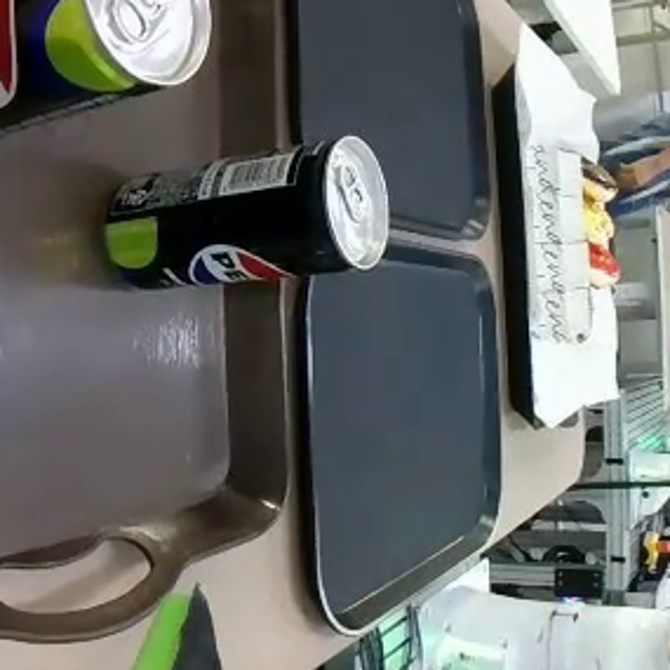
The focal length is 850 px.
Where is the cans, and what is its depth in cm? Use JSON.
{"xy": [257, 212], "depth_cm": 31.5}
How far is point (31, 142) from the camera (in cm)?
32.2
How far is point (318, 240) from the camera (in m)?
0.310
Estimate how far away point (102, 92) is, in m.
0.224
